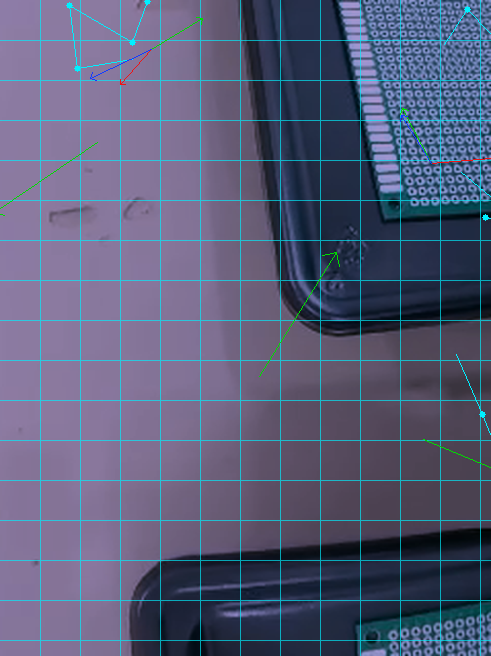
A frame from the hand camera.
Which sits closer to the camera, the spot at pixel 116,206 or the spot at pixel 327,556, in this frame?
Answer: the spot at pixel 327,556
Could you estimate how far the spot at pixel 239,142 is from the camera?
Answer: roughly 15.9 cm
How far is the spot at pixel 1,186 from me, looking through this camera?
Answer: roughly 14.9 cm
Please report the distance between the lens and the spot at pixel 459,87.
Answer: roughly 15.5 cm
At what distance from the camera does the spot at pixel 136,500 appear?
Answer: roughly 14.2 cm
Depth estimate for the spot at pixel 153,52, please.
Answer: roughly 16.0 cm
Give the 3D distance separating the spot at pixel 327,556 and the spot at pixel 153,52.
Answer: roughly 11.3 cm
